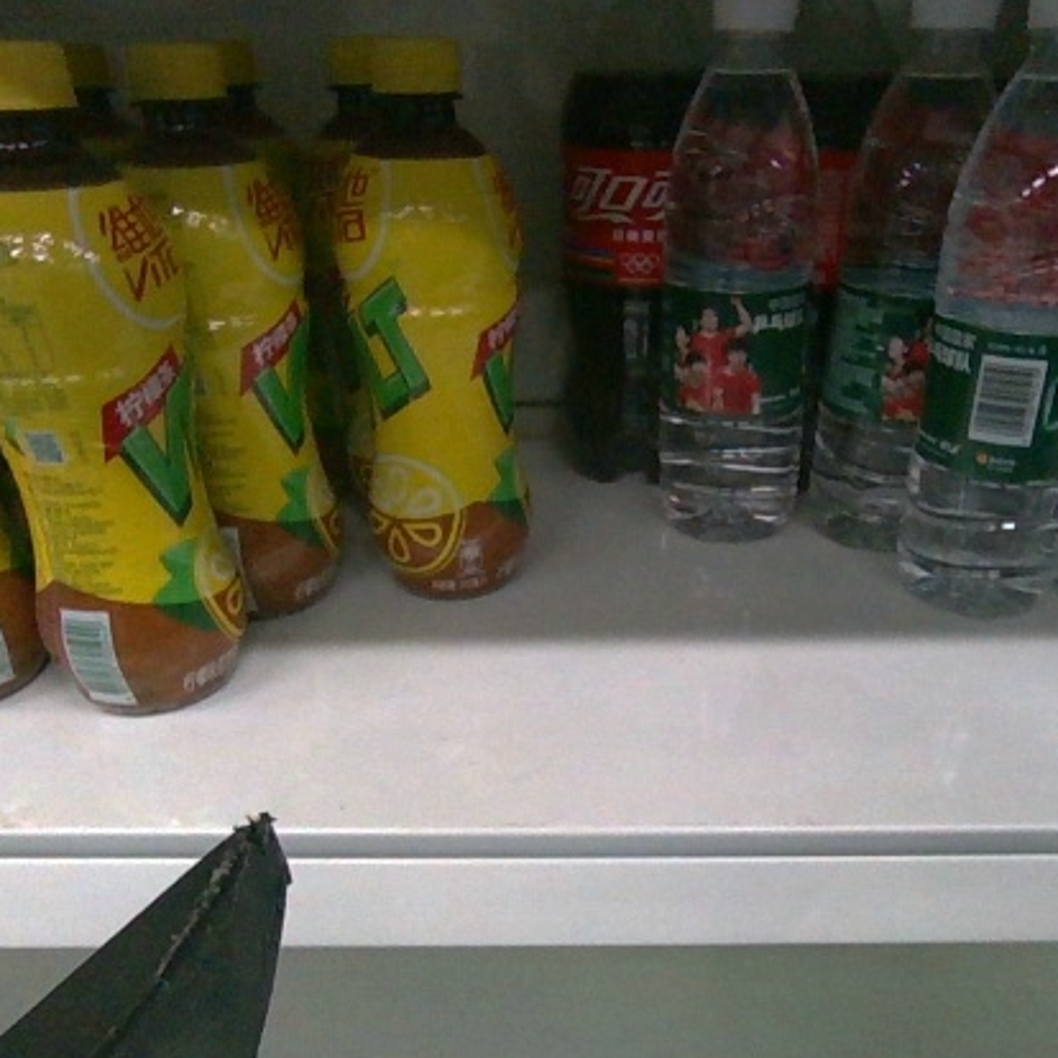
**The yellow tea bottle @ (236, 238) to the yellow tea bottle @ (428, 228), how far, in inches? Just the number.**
2.5

